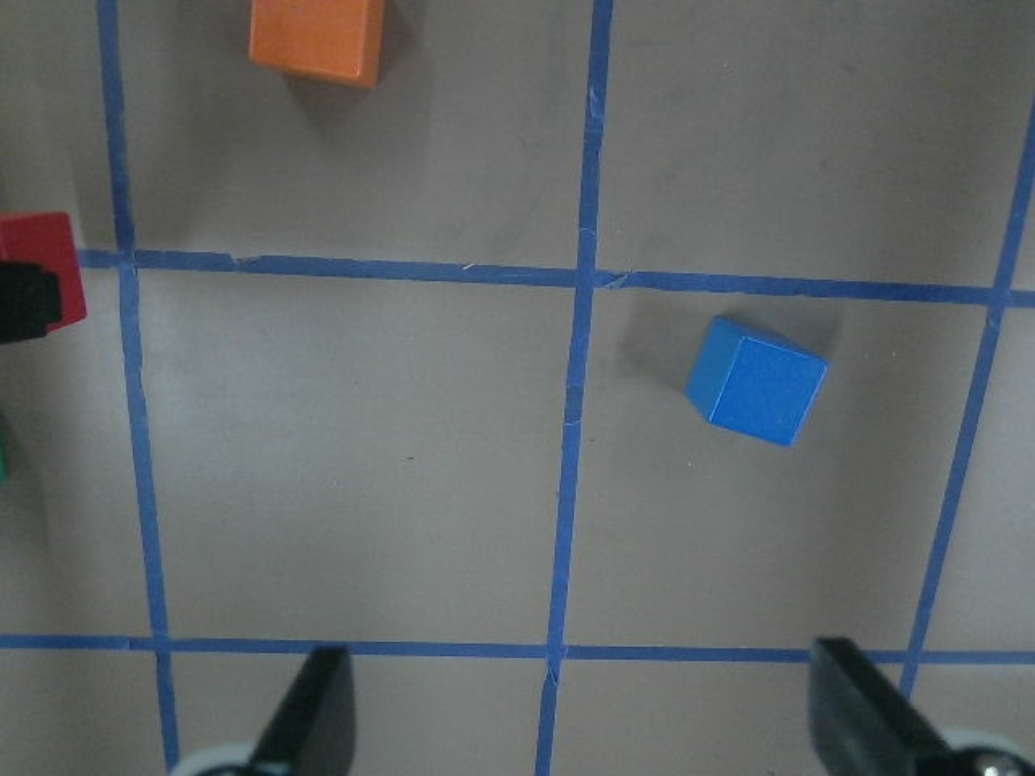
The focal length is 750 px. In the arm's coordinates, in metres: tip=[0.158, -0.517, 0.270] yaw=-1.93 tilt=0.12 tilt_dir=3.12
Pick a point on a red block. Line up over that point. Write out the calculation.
Red block: at (34, 238)
Where the gripper would land: (522, 382)
Gap right in the image ≈ -0.210 m
Gap up in the image ≈ 0.089 m
Image right, in the arm's axes = (cos(yaw), sin(yaw)) = (cos(-1.93), sin(-1.93)) = (-0.352, -0.936)
Image up, in the arm's axes = (-sin(yaw), cos(yaw)) = (0.936, -0.352)
Move = gap right × image right + gap up × image up = -0.210 × (-0.352, -0.936) + 0.089 × (0.936, -0.352) = (0.157, 0.165) m
New position = tip + move = (0.158, -0.517) + (0.157, 0.165) = (0.315, -0.352) m
Distance to move = √(0.157² + 0.165²) = 0.228 m
Lined up already (within 0.02 m)? 0.228 ≥ 0.02, so no
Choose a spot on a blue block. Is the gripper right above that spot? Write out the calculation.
Blue block: at (752, 383)
Where the gripper would land: (522, 382)
Gap right in the image ≈ 0.114 m
Gap up in the image ≈ 0.007 m
Image right, in the arm's axes = (cos(yaw), sin(yaw)) = (cos(-1.93), sin(-1.93)) = (-0.352, -0.936)
Image up, in the arm's axes = (-sin(yaw), cos(yaw)) = (0.936, -0.352)
Move = gap right × image right + gap up × image up = 0.114 × (-0.352, -0.936) + 0.007 × (0.936, -0.352) = (-0.034, -0.109) m
New position = tip + move = (0.158, -0.517) + (-0.034, -0.109) = (0.124, -0.626) m
Distance to move = √((-0.034)² + (-0.109)²) = 0.114 m
Lined up (within 0.02 m)? 0.114 ≥ 0.02, so no
